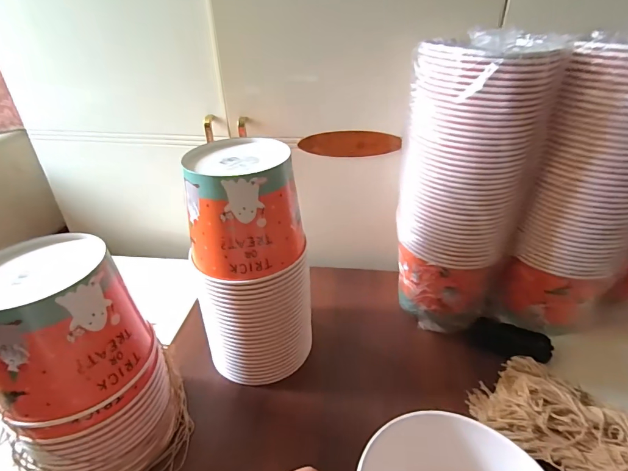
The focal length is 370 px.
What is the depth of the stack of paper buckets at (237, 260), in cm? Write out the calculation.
Opposite edges: (235, 138), (262, 384)
Real size ~ 33.6 cm
Size in pixels = sqrt((262 - 235)**2 + (384 - 138)**2) = 247 px
Depth = focal length * real size / size in pixels = 370 * 33.6 / 247 = 50.3 cm
